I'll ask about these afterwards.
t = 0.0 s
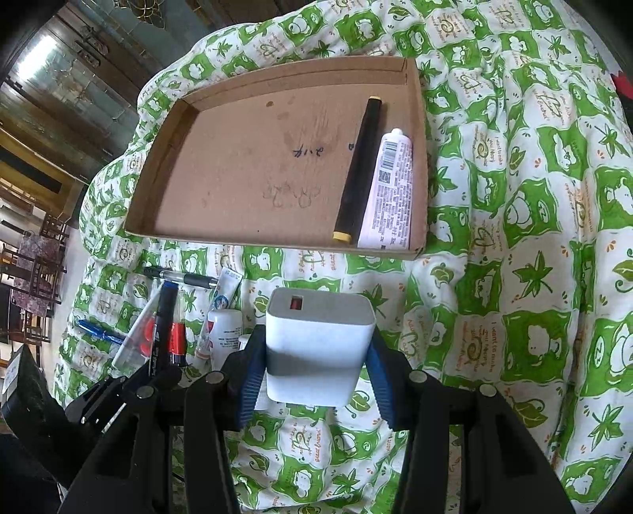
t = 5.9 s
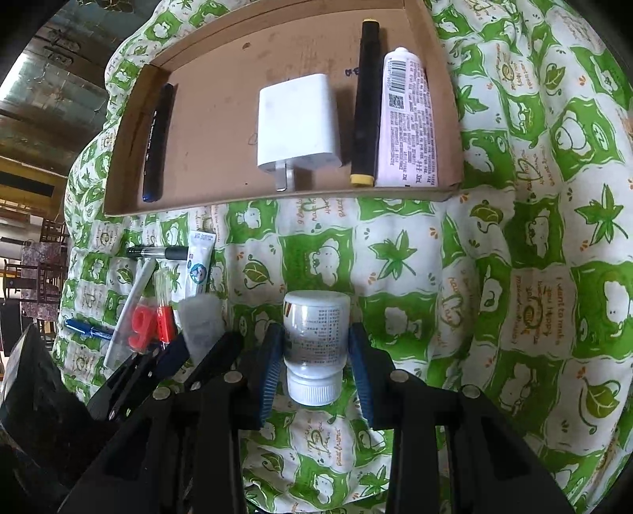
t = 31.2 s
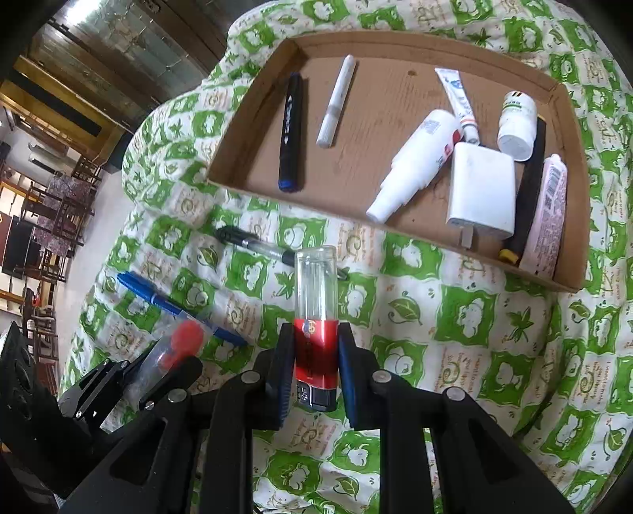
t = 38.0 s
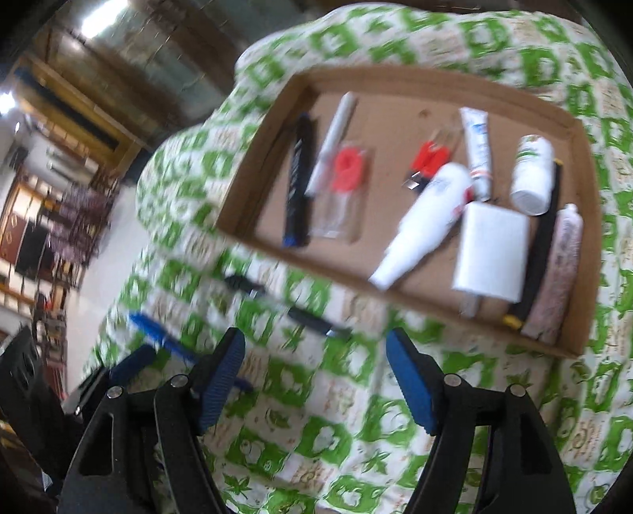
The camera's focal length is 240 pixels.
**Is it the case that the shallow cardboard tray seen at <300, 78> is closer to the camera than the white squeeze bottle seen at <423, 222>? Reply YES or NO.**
NO.

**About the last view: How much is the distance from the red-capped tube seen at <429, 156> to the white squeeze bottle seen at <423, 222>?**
6.4 cm.

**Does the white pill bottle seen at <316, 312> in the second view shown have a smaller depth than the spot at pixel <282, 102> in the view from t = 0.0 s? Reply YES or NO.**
YES.

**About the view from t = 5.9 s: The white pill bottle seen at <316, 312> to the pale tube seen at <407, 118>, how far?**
11.8 cm.

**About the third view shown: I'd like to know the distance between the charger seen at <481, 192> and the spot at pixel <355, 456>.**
20.2 cm.

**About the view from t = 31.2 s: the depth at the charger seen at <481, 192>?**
12.1 cm.

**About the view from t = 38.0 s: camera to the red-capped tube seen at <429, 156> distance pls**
16.0 cm.

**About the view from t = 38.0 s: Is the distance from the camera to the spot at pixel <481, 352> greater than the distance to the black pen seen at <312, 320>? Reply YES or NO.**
NO.

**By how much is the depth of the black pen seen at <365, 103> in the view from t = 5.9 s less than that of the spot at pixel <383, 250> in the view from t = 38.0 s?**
5.4 cm.

